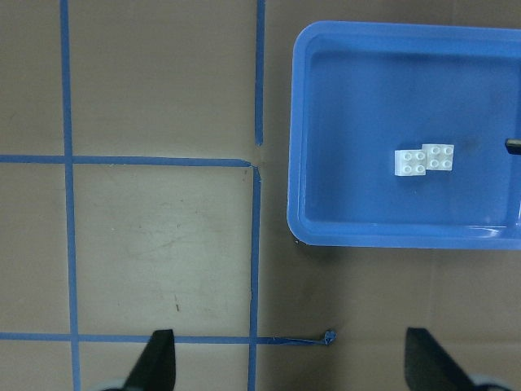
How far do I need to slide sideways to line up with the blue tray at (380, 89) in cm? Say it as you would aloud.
Right: thirteen centimetres.
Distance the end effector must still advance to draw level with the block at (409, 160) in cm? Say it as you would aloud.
Thirty-one centimetres.
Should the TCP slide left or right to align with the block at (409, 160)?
Right.
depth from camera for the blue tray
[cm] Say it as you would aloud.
Forty-seven centimetres.
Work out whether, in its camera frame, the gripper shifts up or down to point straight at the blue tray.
Up.
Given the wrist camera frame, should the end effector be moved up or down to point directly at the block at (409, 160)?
Up.
